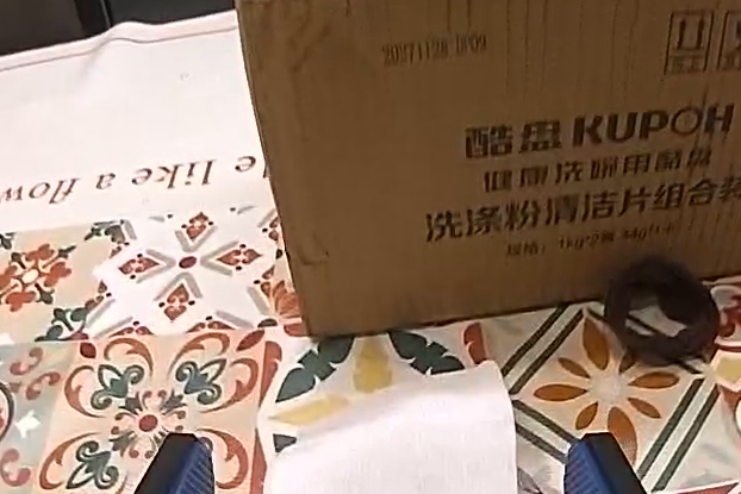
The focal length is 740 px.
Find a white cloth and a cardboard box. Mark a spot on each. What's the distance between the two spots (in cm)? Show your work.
White cloth: at (406, 480), depth ≈ 21.6 cm
Cardboard box: at (518, 87), depth ≈ 23.3 cm
Gap in the image plane ≈ 12.9 cm
Depth gap = 23.3 - 21.6 = 1.7 cm
Straight-line distance = √(gap in the image plane² + depth gap²) = √(12.9² + 1.7²) = 13.0 cm
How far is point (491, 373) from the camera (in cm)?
25.0
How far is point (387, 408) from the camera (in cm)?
23.7
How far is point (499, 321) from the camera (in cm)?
30.6
